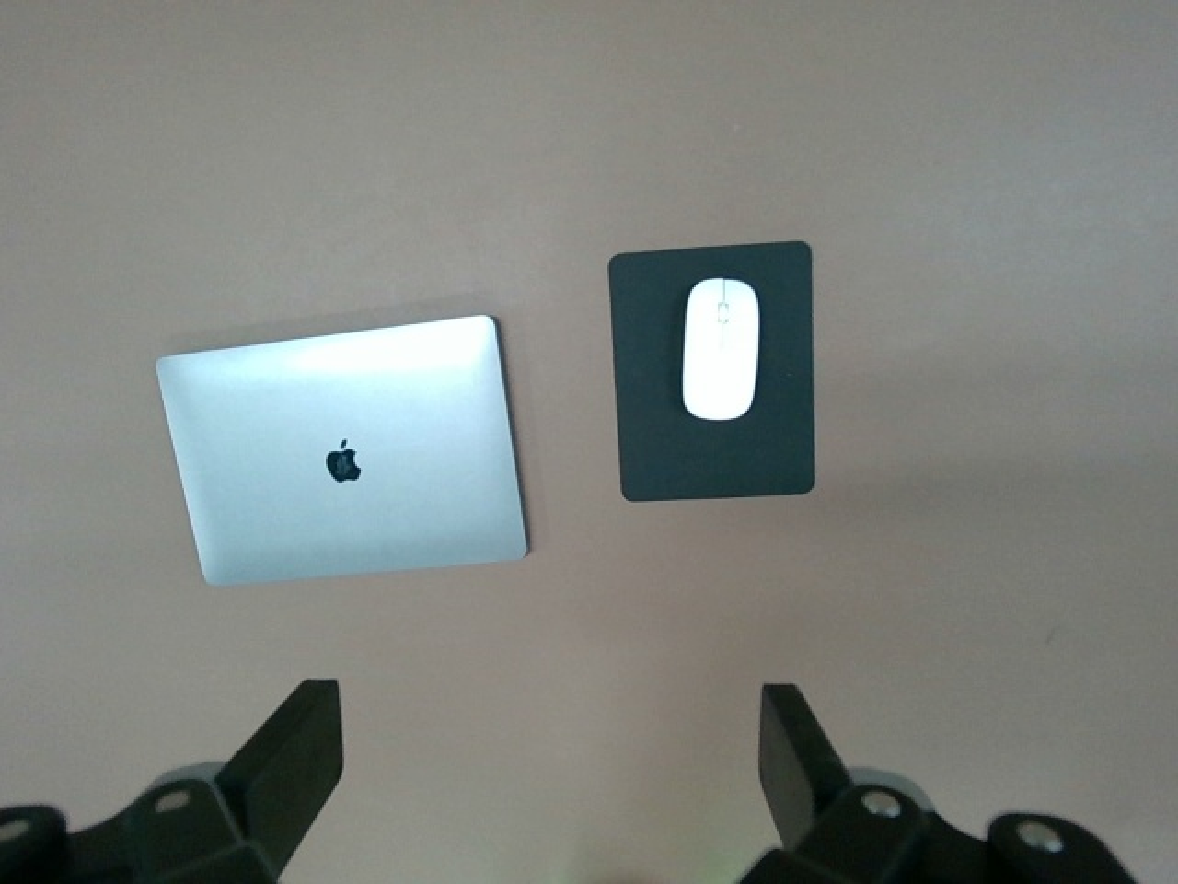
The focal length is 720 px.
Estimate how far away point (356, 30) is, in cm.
56.8
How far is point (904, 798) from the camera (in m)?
0.103
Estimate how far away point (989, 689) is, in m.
0.630
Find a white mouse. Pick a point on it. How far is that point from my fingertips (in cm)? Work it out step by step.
Where the fingertips would meet: at (550, 719), depth ≈ 16.4 cm
White mouse: at (722, 326), depth ≈ 56.6 cm
Forward = object depth − fingertip depth = 56.6 − 16.4 = 40.2 cm
Right of the fingertips ≈ 11.1 cm
Down from the fingertips ≈ -16.0 cm
Distance = √(forward² + right² + down²) = √(40.2² + 11.1² + (-16.0)²) = 44.7 cm
